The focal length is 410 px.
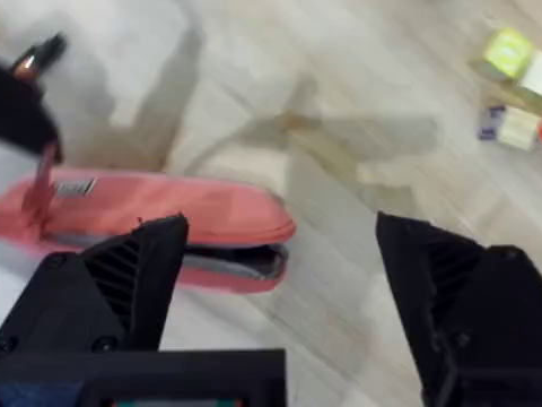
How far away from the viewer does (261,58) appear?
0.35m

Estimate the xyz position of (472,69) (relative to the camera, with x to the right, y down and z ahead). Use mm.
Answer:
(176, -117, 356)

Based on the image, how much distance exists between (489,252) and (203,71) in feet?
0.91

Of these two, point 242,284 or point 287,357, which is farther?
point 287,357

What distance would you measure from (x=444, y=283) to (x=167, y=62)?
292 millimetres

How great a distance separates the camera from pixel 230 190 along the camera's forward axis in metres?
0.33

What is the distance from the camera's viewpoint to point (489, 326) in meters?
0.11

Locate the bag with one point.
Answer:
[139, 217]

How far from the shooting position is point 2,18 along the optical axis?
33.6 cm

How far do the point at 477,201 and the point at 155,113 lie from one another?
0.974ft

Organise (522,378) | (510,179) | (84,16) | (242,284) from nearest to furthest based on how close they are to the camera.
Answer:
(522,378)
(242,284)
(84,16)
(510,179)

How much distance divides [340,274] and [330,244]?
30 mm

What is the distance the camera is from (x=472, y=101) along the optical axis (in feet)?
1.18

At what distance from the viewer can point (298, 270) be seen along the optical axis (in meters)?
0.38

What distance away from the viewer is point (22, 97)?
22.8cm

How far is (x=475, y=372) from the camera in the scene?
103mm

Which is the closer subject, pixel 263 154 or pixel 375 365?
pixel 263 154

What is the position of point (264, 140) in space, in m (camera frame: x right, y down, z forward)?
(-0.005, -0.055, 0.358)
